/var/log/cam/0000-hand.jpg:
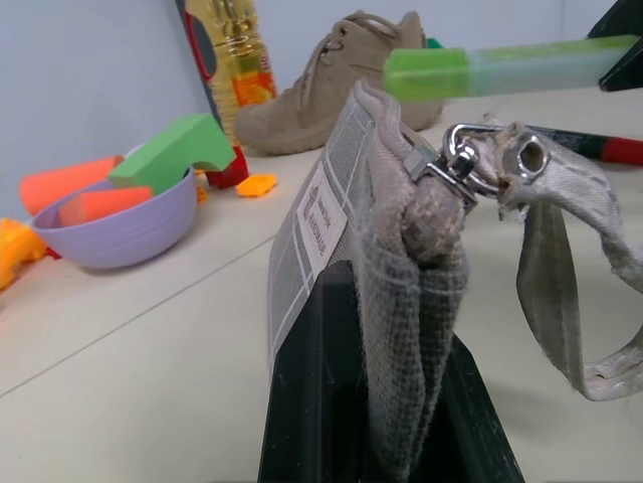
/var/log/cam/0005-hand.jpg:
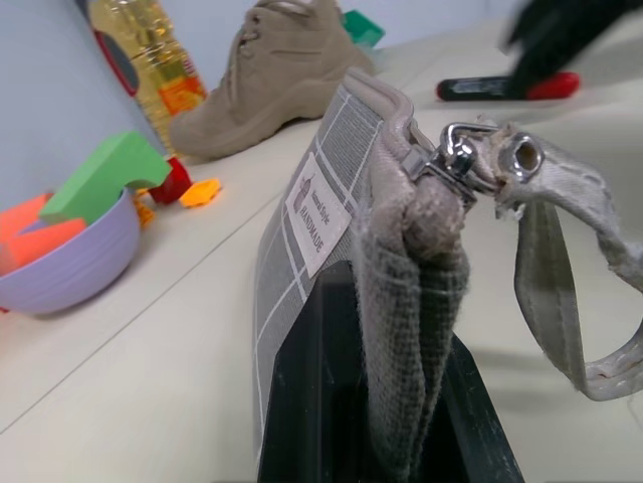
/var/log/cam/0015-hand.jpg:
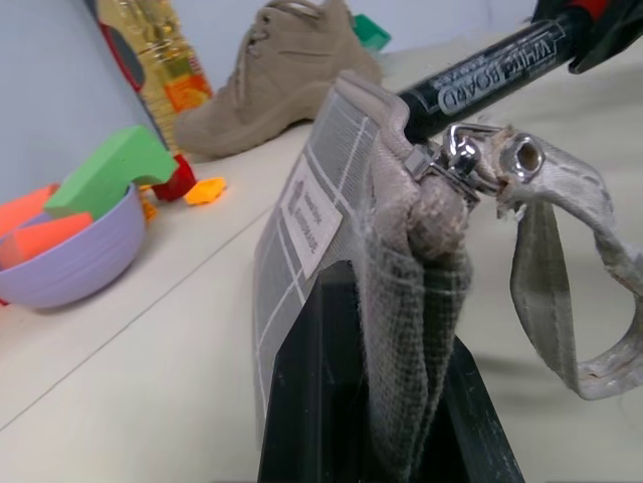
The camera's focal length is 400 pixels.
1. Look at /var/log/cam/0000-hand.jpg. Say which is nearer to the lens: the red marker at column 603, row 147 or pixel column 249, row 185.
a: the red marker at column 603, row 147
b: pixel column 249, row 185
a: the red marker at column 603, row 147
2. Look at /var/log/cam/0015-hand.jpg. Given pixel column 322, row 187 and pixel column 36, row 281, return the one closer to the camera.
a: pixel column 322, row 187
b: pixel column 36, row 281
a: pixel column 322, row 187
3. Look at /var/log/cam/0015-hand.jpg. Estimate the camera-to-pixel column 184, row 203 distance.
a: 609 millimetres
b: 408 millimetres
b: 408 millimetres
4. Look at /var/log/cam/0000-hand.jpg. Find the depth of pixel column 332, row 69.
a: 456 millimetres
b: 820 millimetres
a: 456 millimetres
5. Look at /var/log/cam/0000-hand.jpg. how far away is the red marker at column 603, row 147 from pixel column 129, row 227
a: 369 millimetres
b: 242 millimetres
a: 369 millimetres
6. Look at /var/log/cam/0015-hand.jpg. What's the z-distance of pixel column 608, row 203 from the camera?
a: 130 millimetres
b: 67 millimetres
b: 67 millimetres
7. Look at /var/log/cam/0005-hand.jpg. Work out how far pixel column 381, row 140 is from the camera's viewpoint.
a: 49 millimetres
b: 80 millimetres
b: 80 millimetres
